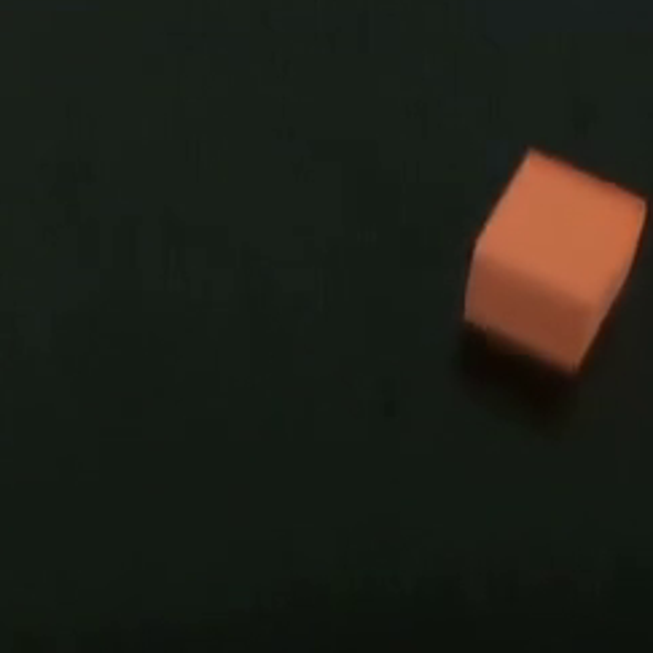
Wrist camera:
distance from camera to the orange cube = 42 centimeters
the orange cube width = 4 centimeters
